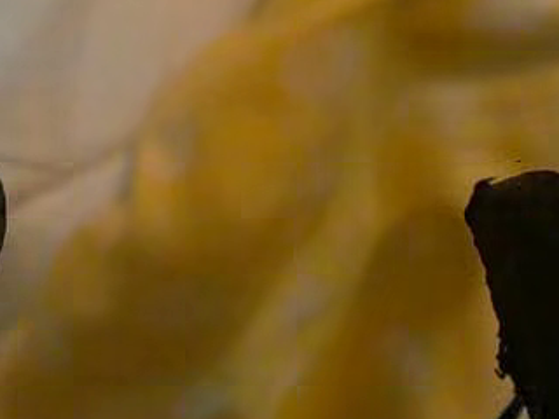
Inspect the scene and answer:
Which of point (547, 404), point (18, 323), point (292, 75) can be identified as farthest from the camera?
point (18, 323)

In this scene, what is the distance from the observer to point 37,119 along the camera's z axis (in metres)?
0.14

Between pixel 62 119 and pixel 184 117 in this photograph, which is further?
pixel 62 119

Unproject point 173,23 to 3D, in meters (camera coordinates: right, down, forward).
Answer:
(-0.024, -0.042, 0.155)

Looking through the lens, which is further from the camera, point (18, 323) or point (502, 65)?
point (18, 323)

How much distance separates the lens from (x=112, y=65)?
0.15 meters

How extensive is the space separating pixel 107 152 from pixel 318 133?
5.9 cm

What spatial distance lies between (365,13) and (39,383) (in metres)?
0.09

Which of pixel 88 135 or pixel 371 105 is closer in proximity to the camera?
pixel 371 105

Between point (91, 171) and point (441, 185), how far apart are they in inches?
2.90

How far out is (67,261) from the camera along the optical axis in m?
0.13

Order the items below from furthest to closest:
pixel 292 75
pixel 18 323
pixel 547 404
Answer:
1. pixel 18 323
2. pixel 292 75
3. pixel 547 404

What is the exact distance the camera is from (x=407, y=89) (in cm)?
10.8

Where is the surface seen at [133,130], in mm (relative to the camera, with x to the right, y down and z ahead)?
(-32, -17, 153)

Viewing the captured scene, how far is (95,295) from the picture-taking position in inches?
5.05

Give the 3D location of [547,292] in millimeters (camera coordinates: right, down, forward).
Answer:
(31, 9, 90)

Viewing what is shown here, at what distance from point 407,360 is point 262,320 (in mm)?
26

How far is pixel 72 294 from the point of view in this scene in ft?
0.43

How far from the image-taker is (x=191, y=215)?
0.387ft

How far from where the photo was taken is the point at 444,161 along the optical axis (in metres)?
0.11

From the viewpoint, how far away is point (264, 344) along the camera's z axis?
0.13 m

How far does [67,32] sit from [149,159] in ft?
0.14
